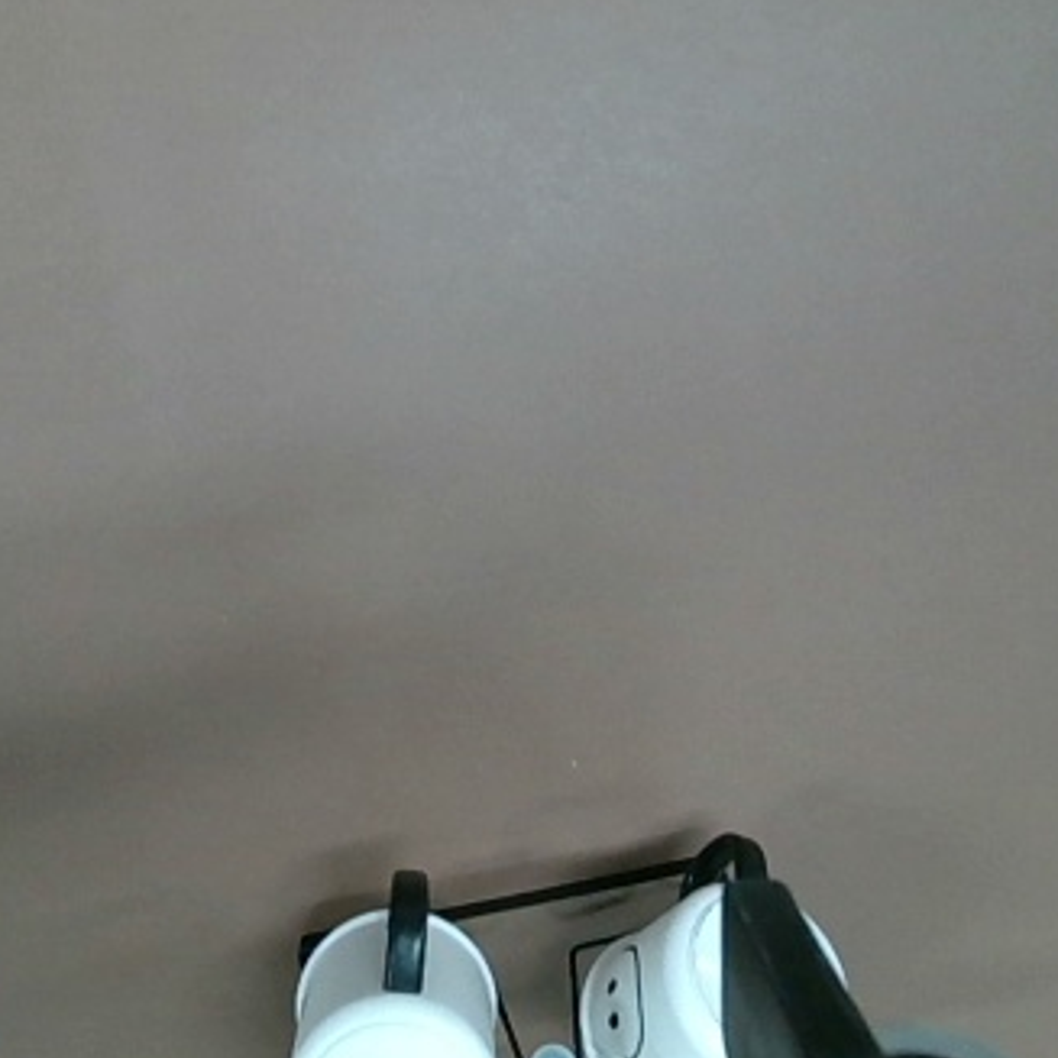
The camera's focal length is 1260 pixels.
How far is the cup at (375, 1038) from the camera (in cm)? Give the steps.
Actual size ≈ 7.9 cm
Endpoints: (299, 1038), (490, 1038)
Size in the image = 490 - 299 = 191 px
Depth = focal length * actual size / size in the image = 1260 * 7.9 / 191 = 52.1 cm
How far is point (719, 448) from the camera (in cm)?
62.4
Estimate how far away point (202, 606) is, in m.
0.62
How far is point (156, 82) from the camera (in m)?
0.59
